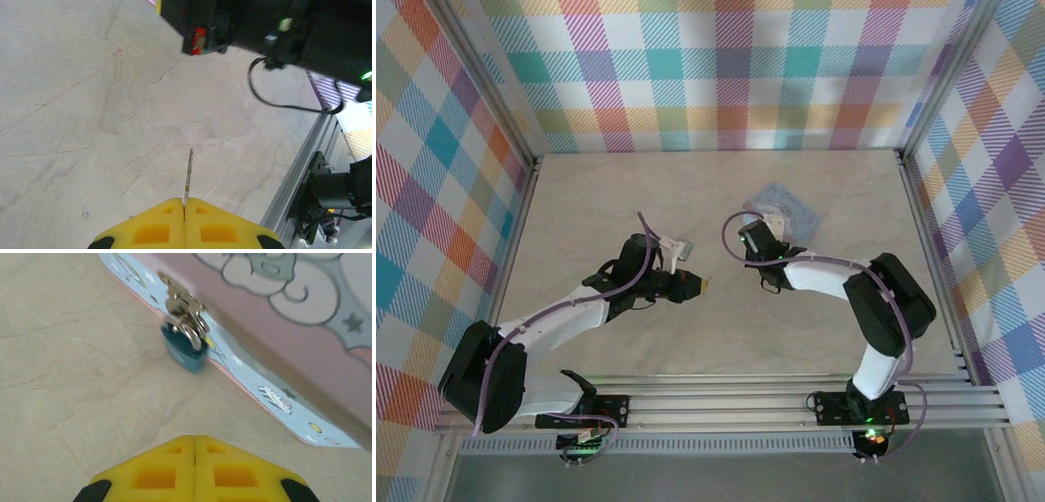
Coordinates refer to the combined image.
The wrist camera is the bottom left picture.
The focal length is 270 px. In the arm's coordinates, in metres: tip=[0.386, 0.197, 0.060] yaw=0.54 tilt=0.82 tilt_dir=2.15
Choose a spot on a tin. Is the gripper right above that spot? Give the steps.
Tin: at (284, 264)
Going straight down, the gripper lands at: (198, 449)
Offset right in the picture ≈ 0.028 m
Offset up in the picture ≈ 0.049 m
Picture right, in the arm's axes = (cos(yaw), sin(yaw)) = (cos(0.54), sin(0.54)) = (0.858, 0.514)
Picture up, in the arm's axes = (-sin(yaw), cos(yaw)) = (-0.514, 0.858)
Move = offset right × picture right + offset up × picture up = 0.028 × (0.858, 0.514) + 0.049 × (-0.514, 0.858) = (-0.001, 0.056) m
New position = tip + move = (0.386, 0.197) + (-0.001, 0.056) = (0.385, 0.253) m
Distance to move = √((-0.001)² + 0.056²) = 0.056 m
Lined up (within 0.02 m)? 0.056 ≥ 0.02, so no
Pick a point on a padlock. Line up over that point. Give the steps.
Padlock: at (183, 350)
Going straight down, the gripper lands at: (198, 449)
Offset right in the picture ≈ -0.005 m
Offset up in the picture ≈ 0.042 m
Picture right, in the arm's axes = (cos(yaw), sin(yaw)) = (cos(0.54), sin(0.54)) = (0.858, 0.514)
Picture up, in the arm's axes = (-sin(yaw), cos(yaw)) = (-0.514, 0.858)
Move = offset right × picture right + offset up × picture up = -0.005 × (0.858, 0.514) + 0.042 × (-0.514, 0.858) = (-0.026, 0.033) m
New position = tip + move = (0.386, 0.197) + (-0.026, 0.033) = (0.360, 0.230) m
Distance to move = √((-0.026)² + 0.033²) = 0.042 m
Lined up before the move (within 0.02 m)? 0.042 ≥ 0.02, so no
